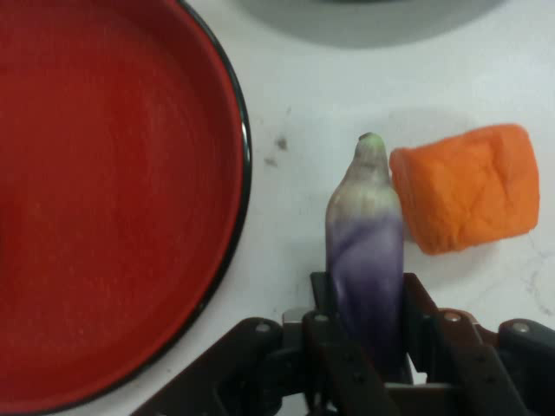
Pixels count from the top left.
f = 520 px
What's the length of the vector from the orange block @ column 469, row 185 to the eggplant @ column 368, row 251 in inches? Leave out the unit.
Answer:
2.4
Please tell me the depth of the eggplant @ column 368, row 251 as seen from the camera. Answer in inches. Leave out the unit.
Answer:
6.4
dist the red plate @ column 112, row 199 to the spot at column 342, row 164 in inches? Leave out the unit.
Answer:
4.8
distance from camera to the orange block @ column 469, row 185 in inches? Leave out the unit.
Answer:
7.8
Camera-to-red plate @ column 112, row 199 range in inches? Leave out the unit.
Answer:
10.9
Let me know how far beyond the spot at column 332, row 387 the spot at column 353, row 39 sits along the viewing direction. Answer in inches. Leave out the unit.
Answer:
6.6
